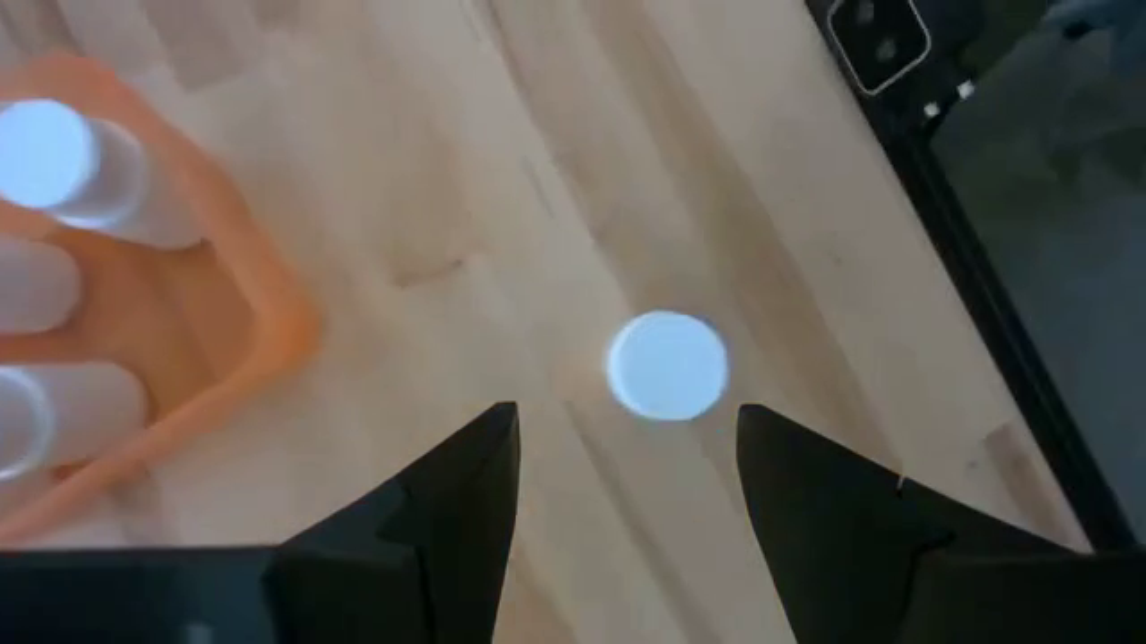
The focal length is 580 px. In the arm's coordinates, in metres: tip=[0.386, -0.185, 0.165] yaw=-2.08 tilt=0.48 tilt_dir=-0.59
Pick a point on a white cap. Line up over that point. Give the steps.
White cap: at (667, 360)
Going straight down, the gripper lands at: (587, 413)
Error right in the image ≈ 0.024 m
Error up in the image ≈ 0.019 m
Image right, in the arm's axes = (cos(yaw), sin(yaw)) = (cos(-2.08), sin(-2.08)) = (-0.487, -0.873)
Image up, in the arm's axes = (-sin(yaw), cos(yaw)) = (0.873, -0.487)
Move = error right * image right + error up * image up = 0.024 * (-0.487, -0.873) + 0.019 * (0.873, -0.487) = (0.005, -0.030) m
Target = tip + move = (0.386, -0.185) + (0.005, -0.030) = (0.391, -0.215) m
Length of the move = sqrt(0.005^2 + (-0.030)^2) = 0.030 m
Lined up to begin with (within 0.02 m)? 0.030 >= 0.02, so no
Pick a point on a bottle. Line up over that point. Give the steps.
Bottle: at (77, 169)
Going straight down, the gripper lands at: (587, 413)
Error right in the image ≈ -0.171 m
Error up in the image ≈ 0.081 m
Image right, in the arm's axes = (cos(yaw), sin(yaw)) = (cos(-2.08), sin(-2.08)) = (-0.487, -0.873)
Image up, in the arm's axes = (-sin(yaw), cos(yaw)) = (0.873, -0.487)
Move = error right * image right + error up * image up = -0.171 * (-0.487, -0.873) + 0.081 * (0.873, -0.487) = (0.154, 0.110) m
Target = tip + move = (0.386, -0.185) + (0.154, 0.110) = (0.540, -0.075) m
Length of the move = sqrt(0.154^2 + 0.110^2) = 0.189 m
Lined up to begin with (within 0.02 m)? 0.189 >= 0.02, so no
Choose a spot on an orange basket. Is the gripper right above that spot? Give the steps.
Orange basket: at (197, 313)
Going straight down, the gripper lands at: (587, 413)
Error right in the image ≈ -0.176 m
Error up in the image ≈ 0.044 m
Image right, in the arm's axes = (cos(yaw), sin(yaw)) = (cos(-2.08), sin(-2.08)) = (-0.487, -0.873)
Image up, in the arm's axes = (-sin(yaw), cos(yaw)) = (0.873, -0.487)
Move = error right * image right + error up * image up = -0.176 * (-0.487, -0.873) + 0.044 * (0.873, -0.487) = (0.124, 0.132) m
Target = tip + move = (0.386, -0.185) + (0.124, 0.132) = (0.510, -0.053) m
Length of the move = sqrt(0.124^2 + 0.132^2) = 0.181 m
Lined up (within 0.02 m)? 0.181 >= 0.02, so no
